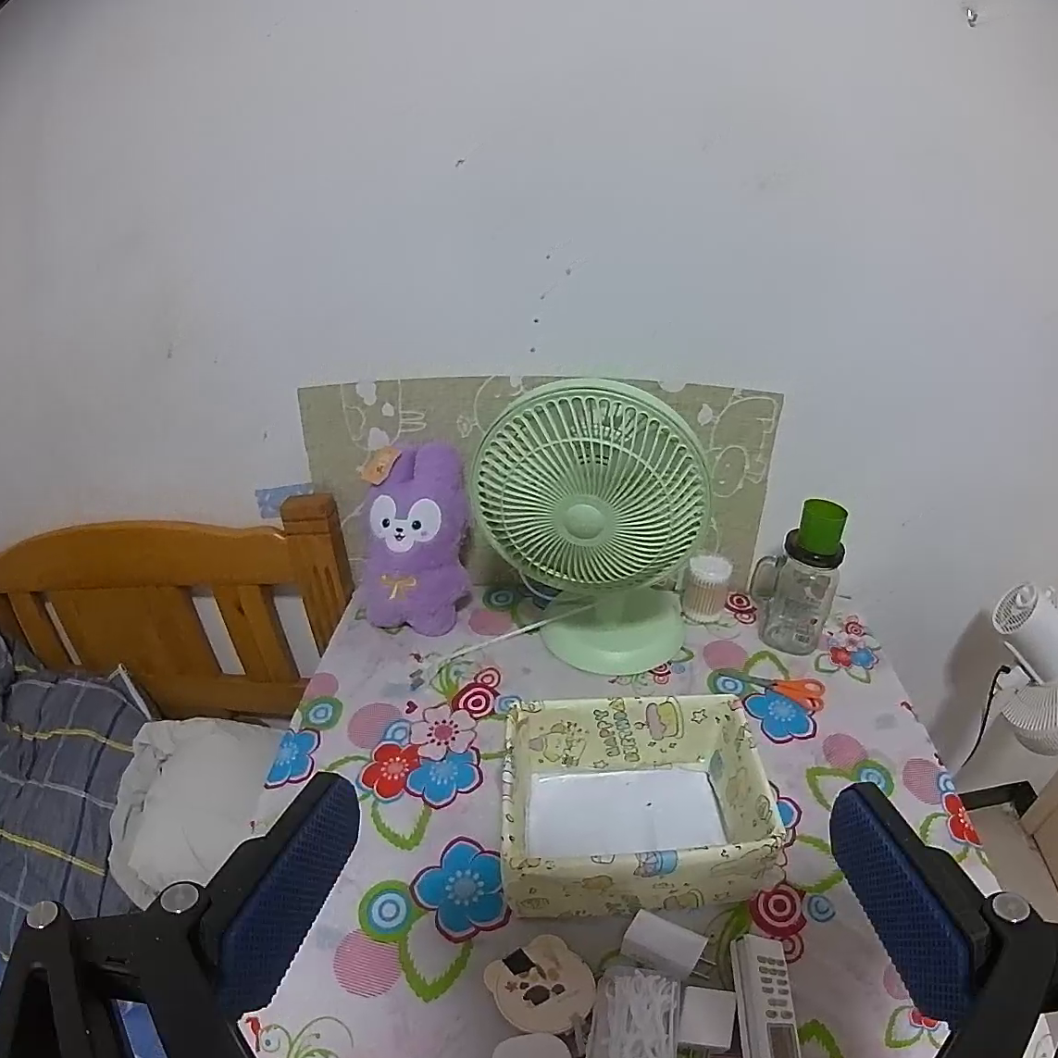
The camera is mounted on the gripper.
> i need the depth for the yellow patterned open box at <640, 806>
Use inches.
I'd say 19.2 inches.
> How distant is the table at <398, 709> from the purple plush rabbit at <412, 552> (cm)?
I'd say 18.1 centimetres.
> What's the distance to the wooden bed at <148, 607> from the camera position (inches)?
I'd say 28.9 inches.
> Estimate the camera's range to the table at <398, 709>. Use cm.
58.4 centimetres or so.
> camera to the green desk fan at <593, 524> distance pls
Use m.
Looks like 0.484 metres.
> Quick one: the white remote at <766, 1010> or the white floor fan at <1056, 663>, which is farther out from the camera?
Looks like the white floor fan.
